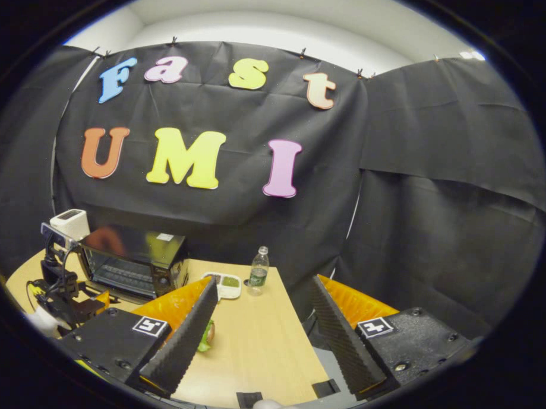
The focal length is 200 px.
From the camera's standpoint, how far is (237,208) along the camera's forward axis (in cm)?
88.4

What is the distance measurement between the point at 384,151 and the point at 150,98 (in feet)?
4.007

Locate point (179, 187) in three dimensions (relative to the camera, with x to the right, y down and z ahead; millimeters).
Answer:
(-434, -89, 819)

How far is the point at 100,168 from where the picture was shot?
0.687m

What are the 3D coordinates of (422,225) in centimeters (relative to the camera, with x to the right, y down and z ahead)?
(57.7, 9.1, 56.7)

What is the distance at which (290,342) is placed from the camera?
1.414 ft

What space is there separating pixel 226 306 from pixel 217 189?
0.577m

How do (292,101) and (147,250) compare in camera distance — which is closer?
(147,250)

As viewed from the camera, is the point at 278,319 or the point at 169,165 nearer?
the point at 278,319

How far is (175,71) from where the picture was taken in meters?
0.675

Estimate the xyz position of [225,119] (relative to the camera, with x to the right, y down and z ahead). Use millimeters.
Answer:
(-224, -469, 827)

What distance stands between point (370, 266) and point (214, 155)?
96.2 cm

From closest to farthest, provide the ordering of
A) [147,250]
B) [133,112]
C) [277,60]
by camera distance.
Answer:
[147,250] < [133,112] < [277,60]

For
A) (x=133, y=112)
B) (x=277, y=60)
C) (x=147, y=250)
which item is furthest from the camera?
(x=277, y=60)

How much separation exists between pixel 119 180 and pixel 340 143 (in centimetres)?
118.4

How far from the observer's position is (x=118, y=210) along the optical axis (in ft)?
2.430

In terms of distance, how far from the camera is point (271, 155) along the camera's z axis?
88.3 cm

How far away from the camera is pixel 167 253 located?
492 mm

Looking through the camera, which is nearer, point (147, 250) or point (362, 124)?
point (147, 250)

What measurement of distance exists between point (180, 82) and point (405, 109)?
1.131m

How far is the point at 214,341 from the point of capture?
38.3 centimetres

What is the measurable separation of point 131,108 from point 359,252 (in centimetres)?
147.6

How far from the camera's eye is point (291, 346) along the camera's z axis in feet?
1.355
